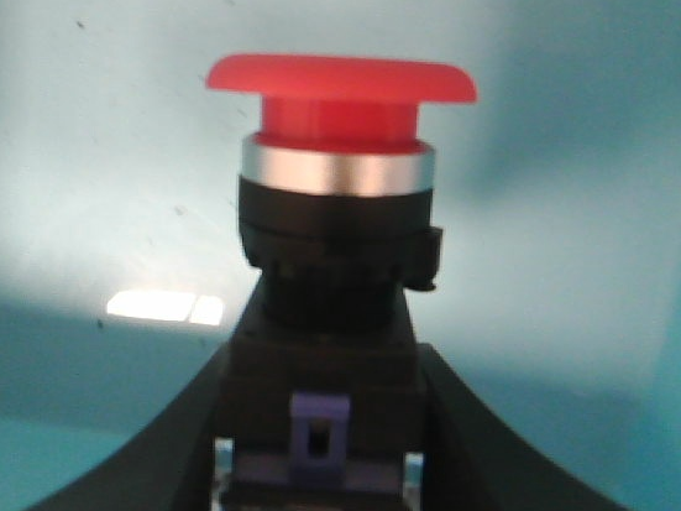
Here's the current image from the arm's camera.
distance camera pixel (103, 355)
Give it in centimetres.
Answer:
19.3 cm.
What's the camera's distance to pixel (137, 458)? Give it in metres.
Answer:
0.074 m.
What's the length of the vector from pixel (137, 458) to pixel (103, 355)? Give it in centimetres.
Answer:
12.9 cm.
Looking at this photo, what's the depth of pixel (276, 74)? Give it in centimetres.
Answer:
8.0 cm.
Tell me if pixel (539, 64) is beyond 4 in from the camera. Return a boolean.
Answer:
True
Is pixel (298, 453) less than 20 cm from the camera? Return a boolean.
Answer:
True
